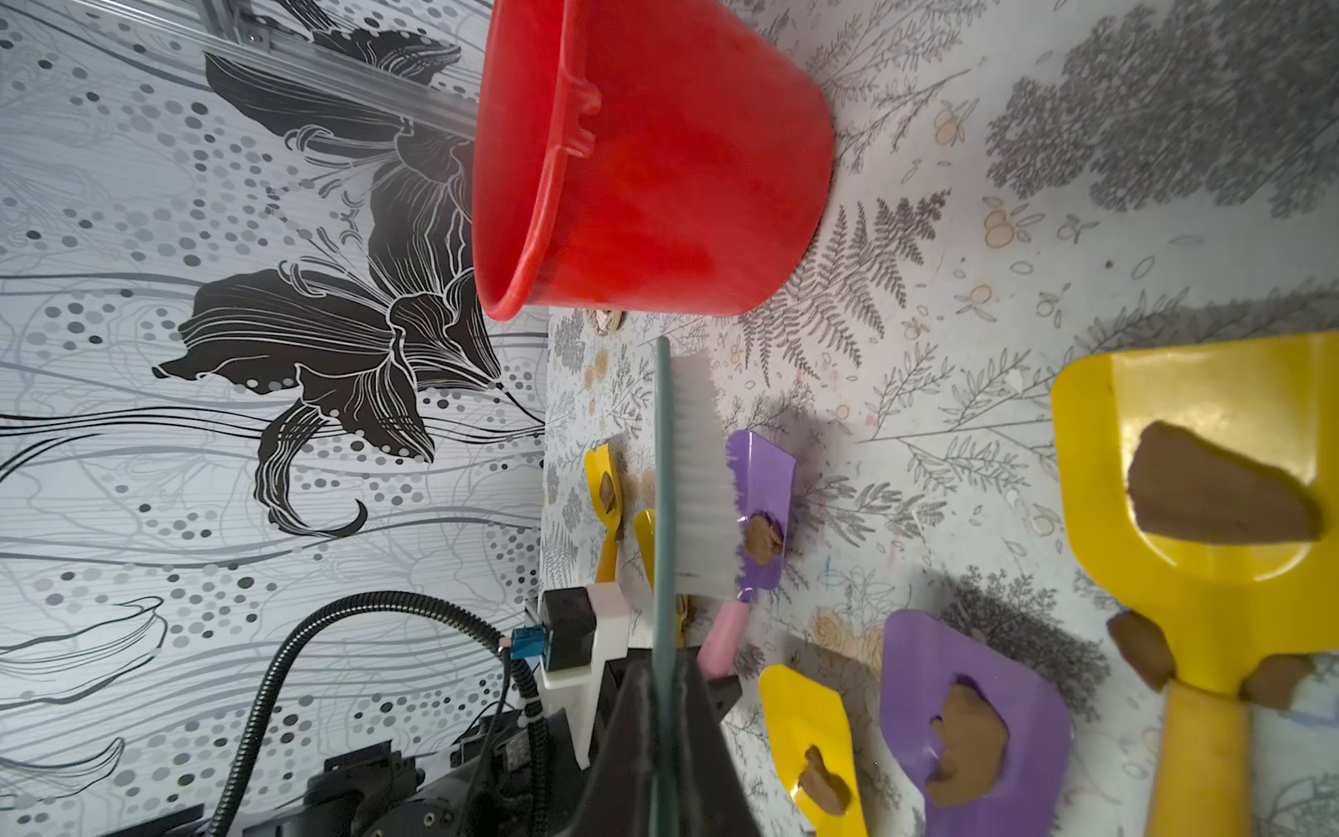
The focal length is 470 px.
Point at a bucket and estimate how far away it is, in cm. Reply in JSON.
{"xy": [653, 146], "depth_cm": 21.4}
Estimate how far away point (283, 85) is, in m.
0.63
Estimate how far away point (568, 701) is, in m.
0.27
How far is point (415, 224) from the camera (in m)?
0.72
